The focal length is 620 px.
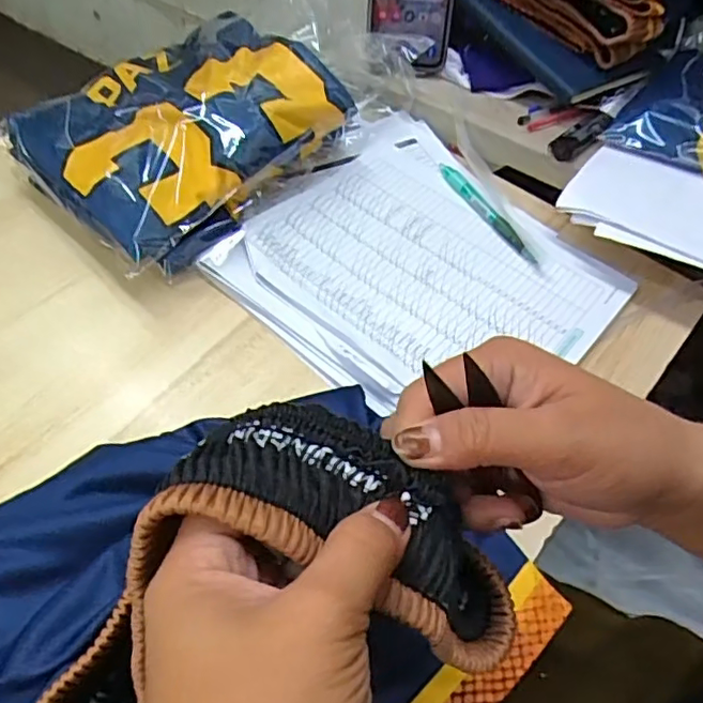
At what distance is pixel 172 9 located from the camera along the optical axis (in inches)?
71.39

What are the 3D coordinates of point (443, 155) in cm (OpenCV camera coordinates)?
(9.1, -19.2, 60.8)

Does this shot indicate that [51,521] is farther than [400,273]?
No

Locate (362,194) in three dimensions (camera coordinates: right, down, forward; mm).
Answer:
(10, -144, 568)

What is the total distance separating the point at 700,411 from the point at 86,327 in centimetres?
93.3

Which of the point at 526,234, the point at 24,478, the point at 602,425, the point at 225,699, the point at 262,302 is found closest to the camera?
the point at 225,699

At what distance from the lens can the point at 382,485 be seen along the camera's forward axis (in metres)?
0.205

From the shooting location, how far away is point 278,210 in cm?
53.5

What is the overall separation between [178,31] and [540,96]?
5.358ft

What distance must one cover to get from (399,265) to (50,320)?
27.8cm

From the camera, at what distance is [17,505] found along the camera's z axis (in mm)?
355

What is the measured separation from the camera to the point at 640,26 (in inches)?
21.78

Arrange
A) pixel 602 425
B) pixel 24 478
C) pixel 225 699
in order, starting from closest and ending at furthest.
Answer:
pixel 225 699, pixel 602 425, pixel 24 478

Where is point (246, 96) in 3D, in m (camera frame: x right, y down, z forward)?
(-0.085, -0.207, 0.509)

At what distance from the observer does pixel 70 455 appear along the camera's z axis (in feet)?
1.326

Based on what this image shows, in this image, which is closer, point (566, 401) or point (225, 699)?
point (225, 699)

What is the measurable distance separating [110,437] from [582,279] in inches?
15.35

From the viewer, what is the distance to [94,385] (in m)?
0.441

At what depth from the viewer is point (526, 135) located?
22.98 inches

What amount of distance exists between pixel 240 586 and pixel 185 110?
0.434m

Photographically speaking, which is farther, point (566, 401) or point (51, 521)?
point (51, 521)

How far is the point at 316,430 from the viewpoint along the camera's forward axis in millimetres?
213

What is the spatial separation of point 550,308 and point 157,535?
1.295 feet
